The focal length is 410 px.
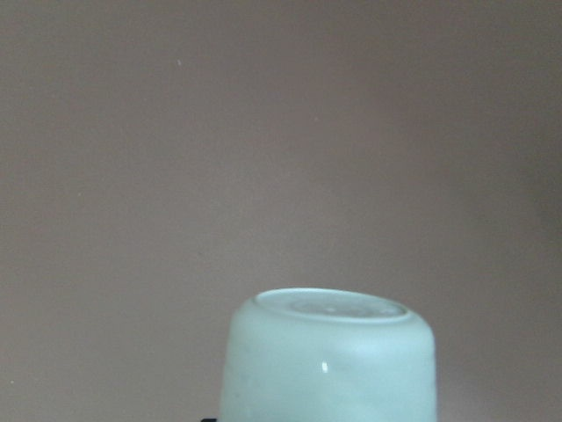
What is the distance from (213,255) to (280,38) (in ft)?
0.495

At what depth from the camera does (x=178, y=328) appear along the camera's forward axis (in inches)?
13.47

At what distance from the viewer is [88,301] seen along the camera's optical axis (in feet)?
1.085

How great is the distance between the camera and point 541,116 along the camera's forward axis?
0.597 ft

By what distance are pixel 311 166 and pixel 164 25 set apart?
0.313 ft

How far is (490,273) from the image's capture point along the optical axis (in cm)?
25.5

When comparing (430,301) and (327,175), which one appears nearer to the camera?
(327,175)

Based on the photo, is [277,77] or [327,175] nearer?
[277,77]

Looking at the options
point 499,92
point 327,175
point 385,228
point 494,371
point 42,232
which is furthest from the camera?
point 494,371

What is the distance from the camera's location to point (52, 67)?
0.193 metres

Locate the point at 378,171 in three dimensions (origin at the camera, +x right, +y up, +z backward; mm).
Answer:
(51, 22, -212)

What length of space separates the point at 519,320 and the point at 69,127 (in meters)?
0.309

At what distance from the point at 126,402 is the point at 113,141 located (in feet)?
1.179

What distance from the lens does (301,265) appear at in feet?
0.887

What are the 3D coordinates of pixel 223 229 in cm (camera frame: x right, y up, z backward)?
(-3.6, -1.0, -25.5)

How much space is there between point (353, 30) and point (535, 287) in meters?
0.201

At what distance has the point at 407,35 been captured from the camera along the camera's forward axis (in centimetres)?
16.5

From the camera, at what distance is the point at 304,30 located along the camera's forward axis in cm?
16.8

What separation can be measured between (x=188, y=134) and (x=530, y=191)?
0.585 feet

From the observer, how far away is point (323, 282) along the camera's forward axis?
0.280 metres

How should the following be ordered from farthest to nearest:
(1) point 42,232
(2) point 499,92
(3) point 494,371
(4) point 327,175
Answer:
1. (3) point 494,371
2. (1) point 42,232
3. (4) point 327,175
4. (2) point 499,92

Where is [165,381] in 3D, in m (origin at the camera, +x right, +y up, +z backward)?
(-0.118, -0.171, -0.416)
